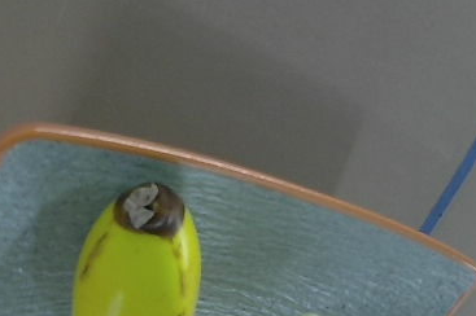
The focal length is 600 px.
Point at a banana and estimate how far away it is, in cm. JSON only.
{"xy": [136, 275], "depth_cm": 15.5}
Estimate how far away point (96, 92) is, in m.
0.215
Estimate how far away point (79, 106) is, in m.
0.214
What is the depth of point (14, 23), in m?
0.194
